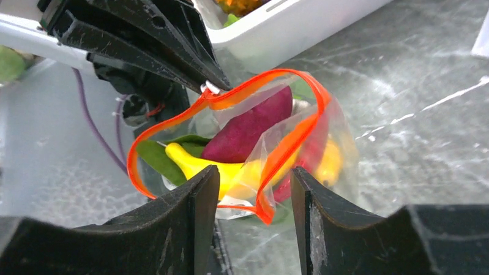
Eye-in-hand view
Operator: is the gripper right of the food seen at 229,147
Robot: Yep.
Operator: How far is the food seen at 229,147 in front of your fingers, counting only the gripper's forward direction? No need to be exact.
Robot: Around 6 cm to go.
